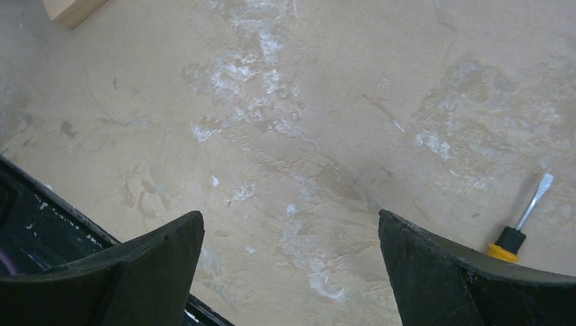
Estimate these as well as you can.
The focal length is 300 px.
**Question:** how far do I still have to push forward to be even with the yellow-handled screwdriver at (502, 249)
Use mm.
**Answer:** 16 mm

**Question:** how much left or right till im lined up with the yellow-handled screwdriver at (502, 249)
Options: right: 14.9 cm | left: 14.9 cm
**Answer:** right: 14.9 cm

